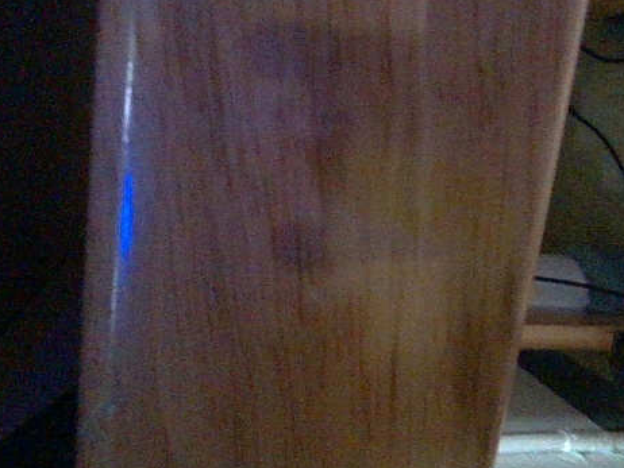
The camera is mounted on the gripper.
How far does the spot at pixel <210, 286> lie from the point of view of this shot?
It's 6.4cm away.

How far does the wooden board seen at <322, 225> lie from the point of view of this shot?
It's 6.4cm away.

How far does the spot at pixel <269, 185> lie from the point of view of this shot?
It's 6.3cm away.

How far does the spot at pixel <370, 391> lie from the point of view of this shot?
It's 6.9cm away.

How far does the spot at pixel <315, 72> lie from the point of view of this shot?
It's 6.1cm away.

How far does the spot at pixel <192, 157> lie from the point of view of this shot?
It's 6.1cm away.

